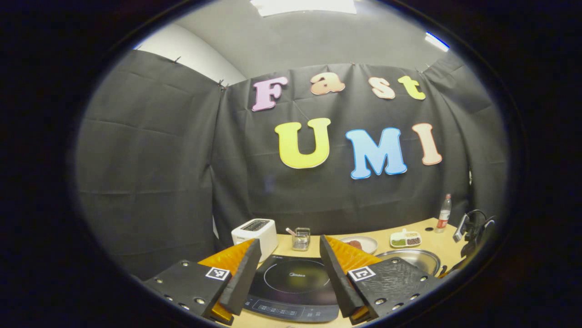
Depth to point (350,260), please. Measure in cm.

9.3 cm

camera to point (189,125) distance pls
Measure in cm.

84.6 cm

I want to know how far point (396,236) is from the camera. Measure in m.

0.516 m

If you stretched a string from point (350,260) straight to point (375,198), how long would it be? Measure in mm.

805 mm

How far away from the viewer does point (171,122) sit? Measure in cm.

69.7 cm

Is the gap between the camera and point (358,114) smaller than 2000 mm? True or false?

true

